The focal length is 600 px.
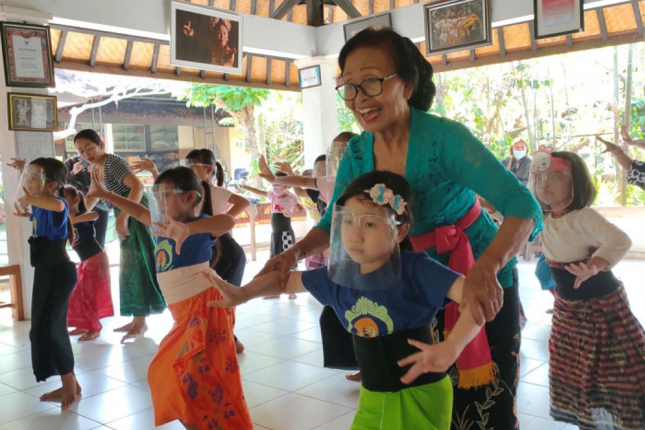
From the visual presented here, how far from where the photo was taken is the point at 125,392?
11.2 feet

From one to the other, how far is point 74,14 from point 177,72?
2019mm

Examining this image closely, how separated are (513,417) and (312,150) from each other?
6840 millimetres

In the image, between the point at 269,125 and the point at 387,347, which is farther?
the point at 269,125

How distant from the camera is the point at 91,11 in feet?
19.2

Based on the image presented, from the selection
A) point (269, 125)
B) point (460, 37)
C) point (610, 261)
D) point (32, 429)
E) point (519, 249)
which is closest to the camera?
point (519, 249)

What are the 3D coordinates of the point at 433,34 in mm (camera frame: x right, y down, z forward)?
(1283, -2082, 7045)

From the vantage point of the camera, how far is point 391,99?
1.58 m

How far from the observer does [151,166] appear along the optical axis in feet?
12.0

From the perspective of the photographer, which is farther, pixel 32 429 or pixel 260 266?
pixel 260 266

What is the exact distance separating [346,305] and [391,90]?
574 mm

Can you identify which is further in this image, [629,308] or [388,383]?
[629,308]

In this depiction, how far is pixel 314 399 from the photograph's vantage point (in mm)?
3213

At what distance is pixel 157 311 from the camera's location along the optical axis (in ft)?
15.7

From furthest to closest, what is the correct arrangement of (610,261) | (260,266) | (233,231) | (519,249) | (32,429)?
(233,231) → (260,266) → (32,429) → (610,261) → (519,249)

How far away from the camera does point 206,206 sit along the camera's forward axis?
312 centimetres

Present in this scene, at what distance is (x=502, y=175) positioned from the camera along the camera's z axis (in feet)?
4.75

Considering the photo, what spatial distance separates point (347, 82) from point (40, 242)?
2.28 m

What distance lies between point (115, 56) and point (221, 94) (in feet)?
16.3

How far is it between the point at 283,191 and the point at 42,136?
2.31m

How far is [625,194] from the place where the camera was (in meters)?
10.3

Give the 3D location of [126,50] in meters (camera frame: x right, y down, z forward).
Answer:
(-2.34, -1.97, 7.18)

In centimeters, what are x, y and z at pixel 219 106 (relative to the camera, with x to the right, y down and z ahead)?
(-216, -227, 1262)
